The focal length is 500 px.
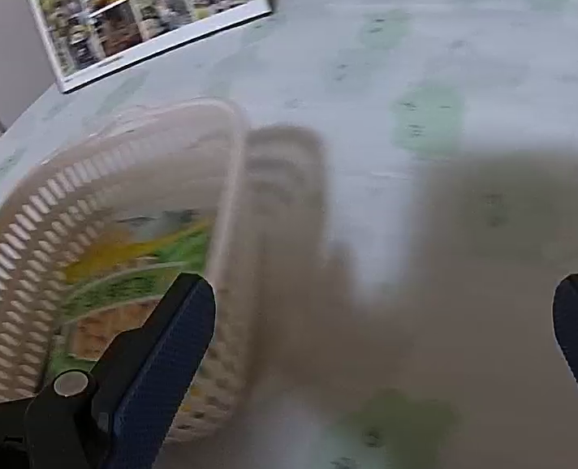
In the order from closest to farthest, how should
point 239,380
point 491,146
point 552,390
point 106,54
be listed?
point 552,390, point 239,380, point 491,146, point 106,54

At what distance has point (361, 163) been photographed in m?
0.264

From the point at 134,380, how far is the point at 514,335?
0.140 metres

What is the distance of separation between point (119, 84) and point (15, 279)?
0.306m

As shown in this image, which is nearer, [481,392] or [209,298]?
[209,298]

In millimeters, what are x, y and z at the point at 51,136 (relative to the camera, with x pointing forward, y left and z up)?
(479, 254, 90)

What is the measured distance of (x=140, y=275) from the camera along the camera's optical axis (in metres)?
0.208

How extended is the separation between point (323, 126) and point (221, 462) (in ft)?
0.663

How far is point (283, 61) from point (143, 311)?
0.253m

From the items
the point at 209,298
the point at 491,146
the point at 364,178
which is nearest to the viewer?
the point at 209,298

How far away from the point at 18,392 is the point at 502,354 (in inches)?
8.72

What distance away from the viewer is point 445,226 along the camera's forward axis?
0.707 feet

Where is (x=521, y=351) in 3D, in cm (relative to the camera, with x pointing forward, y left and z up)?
(16.4, -8.2, -4.6)

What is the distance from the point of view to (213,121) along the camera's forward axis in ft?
0.732

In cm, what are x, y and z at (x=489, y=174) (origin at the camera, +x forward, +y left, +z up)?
(22.3, -9.5, 2.7)

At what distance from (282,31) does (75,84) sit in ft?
0.936

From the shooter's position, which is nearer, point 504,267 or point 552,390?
point 552,390

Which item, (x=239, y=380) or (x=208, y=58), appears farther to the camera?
(x=208, y=58)

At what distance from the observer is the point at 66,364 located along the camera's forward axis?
0.627 ft

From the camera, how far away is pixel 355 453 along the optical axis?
168 millimetres

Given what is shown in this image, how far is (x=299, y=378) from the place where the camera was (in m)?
0.198

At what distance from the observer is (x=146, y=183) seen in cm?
25.9

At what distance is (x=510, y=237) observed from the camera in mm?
197
